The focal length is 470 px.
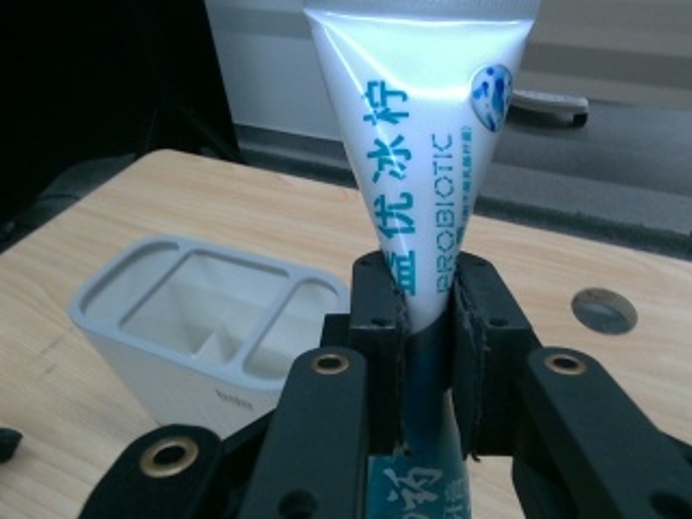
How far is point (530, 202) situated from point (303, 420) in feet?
4.854

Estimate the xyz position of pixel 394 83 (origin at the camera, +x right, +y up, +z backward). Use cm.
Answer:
(0.8, 2.8, -7.3)

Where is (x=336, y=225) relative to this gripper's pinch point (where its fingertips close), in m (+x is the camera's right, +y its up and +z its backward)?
(-0.025, 0.040, -0.365)

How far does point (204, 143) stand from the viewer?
1530mm

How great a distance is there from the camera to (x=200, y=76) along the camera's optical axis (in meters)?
1.394

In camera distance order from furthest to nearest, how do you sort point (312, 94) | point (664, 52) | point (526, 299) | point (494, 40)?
point (312, 94), point (664, 52), point (526, 299), point (494, 40)

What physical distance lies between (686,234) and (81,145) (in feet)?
6.054

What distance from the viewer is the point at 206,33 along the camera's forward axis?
1.307 meters

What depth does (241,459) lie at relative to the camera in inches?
2.57

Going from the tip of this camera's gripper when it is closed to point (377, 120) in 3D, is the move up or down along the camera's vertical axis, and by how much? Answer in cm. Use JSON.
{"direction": "up", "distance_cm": 2.9}

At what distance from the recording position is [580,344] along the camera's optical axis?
342 mm

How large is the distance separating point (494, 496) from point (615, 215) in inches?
51.10

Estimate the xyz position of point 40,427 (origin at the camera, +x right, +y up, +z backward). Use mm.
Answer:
(-213, -117, -341)

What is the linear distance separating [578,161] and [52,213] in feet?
5.724

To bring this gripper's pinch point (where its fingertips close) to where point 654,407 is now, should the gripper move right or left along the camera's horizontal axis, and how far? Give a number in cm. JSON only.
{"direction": "right", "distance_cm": 19.1}

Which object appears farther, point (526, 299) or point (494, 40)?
point (526, 299)

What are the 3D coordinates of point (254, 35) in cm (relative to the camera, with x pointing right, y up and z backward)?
(-28.3, 69.7, -147.8)

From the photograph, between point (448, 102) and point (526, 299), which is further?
point (526, 299)

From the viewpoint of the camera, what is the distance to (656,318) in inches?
13.87

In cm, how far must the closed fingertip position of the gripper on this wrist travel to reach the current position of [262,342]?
15.0

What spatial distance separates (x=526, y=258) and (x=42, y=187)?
5.131ft

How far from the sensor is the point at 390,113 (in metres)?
0.075

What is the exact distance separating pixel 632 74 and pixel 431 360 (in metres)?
1.340

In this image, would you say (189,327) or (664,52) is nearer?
(189,327)

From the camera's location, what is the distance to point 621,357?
330mm

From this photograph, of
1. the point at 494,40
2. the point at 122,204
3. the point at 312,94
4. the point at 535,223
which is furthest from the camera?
the point at 312,94

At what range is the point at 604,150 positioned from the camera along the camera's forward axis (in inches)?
62.28
